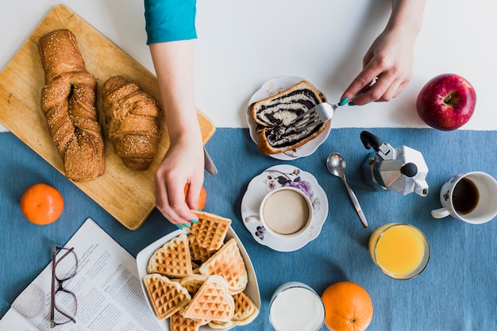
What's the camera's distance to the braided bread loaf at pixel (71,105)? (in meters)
The braided bread loaf at pixel (71,105) sits about 1.045 m away.
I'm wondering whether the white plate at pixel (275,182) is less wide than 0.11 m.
No
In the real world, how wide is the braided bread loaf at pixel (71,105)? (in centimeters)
Around 8.3 cm across.
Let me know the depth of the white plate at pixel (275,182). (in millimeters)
It's roughly 1078 mm from the lens.
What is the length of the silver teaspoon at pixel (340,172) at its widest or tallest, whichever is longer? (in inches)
5.3 in, roughly.
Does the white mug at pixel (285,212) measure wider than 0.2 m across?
No
